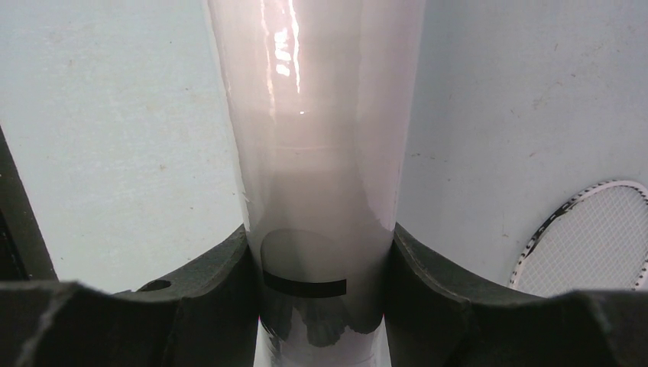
the spot at <310, 76> z-depth = 2.9 in
the spot at <579, 213> observed depth = 14.5 in
greater camera distance (the spot at <141, 123>, the spot at <507, 106>) = The spot at <507, 106>
camera depth of the spot at <370, 262> = 4.0 in
camera range to the spot at <605, 125> = 14.1 in
depth to the spot at <476, 75> = 11.8 in
